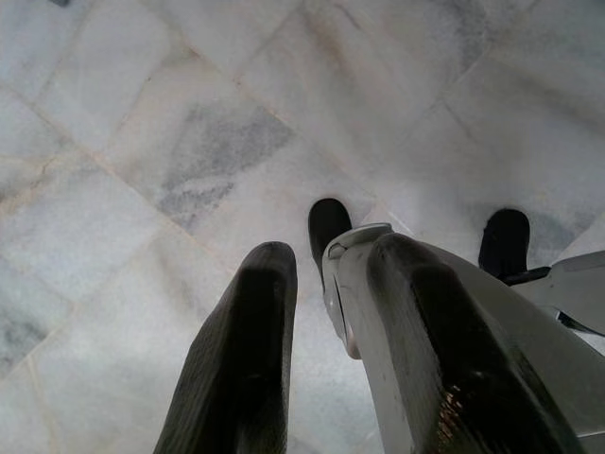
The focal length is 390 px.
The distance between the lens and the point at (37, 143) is 68 centimeters.
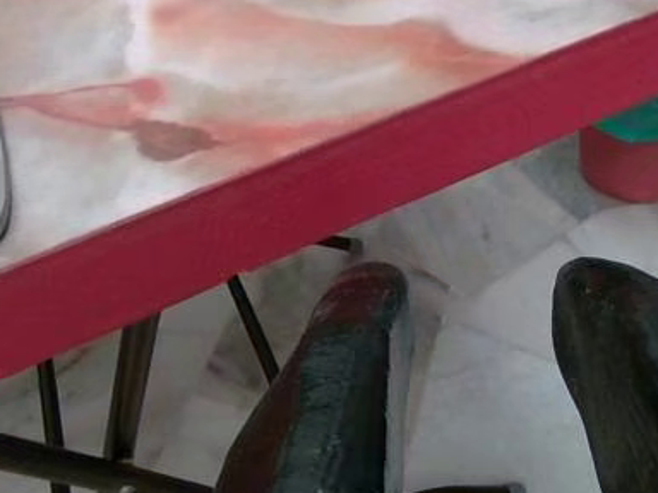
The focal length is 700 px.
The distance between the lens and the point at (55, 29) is 16 centimeters.
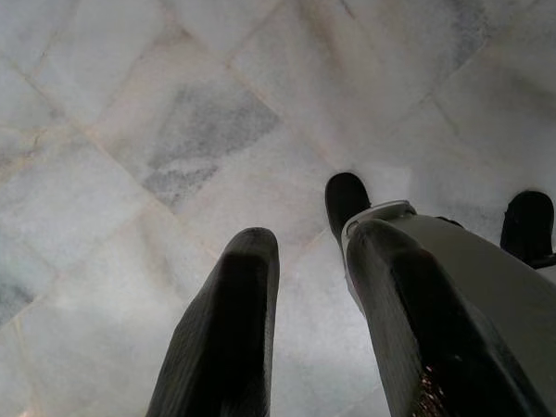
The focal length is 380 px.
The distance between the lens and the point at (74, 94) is 68 centimeters.
